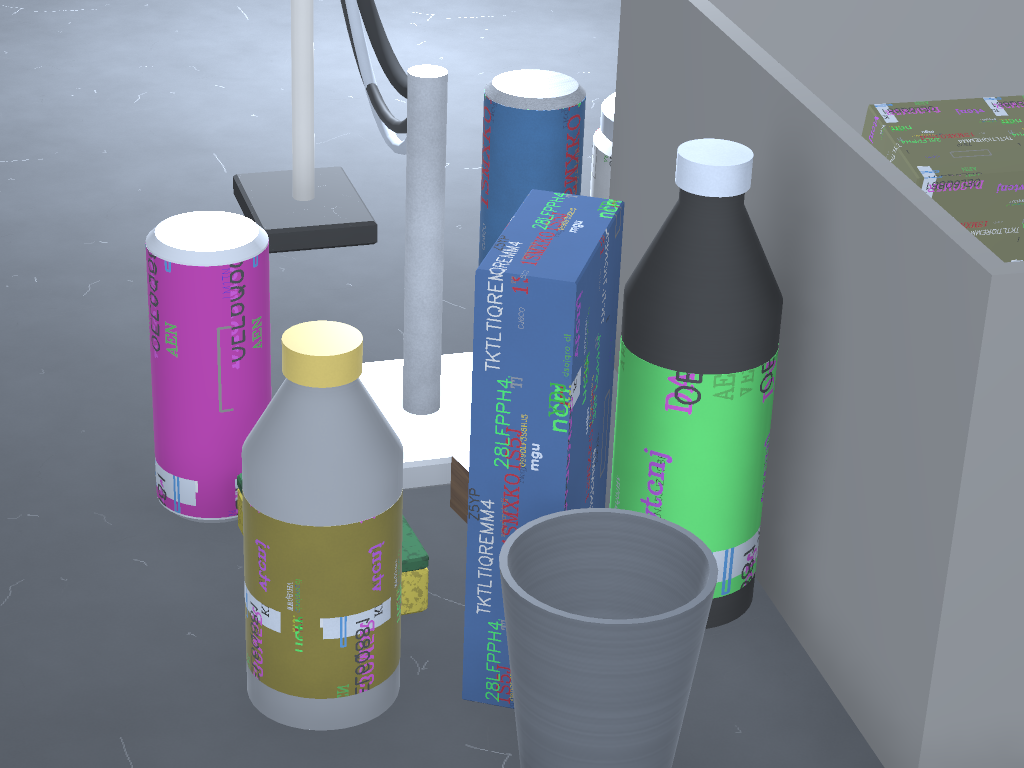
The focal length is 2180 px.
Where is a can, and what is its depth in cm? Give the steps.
Location: (206, 356)
Endpoints: (206, 211), (214, 522)
Apparent span = sqrt((214 - 206)^2 + (522 - 211)^2) = 311 px
Real span: about 14.0 cm
Depth = focal length * real span / apparent span = 2180 * 14.0 / 311 = 98.1 cm
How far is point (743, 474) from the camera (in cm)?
89.5
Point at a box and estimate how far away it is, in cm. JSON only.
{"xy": [536, 398], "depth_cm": 80.1}
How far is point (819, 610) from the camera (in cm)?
89.2
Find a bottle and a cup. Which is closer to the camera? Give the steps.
Bottle: at (701, 370), depth: about 86.6 cm
Cup: at (598, 664), depth: about 76.0 cm
Depths: 76.0 < 86.6
Closer: cup
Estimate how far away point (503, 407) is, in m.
0.807
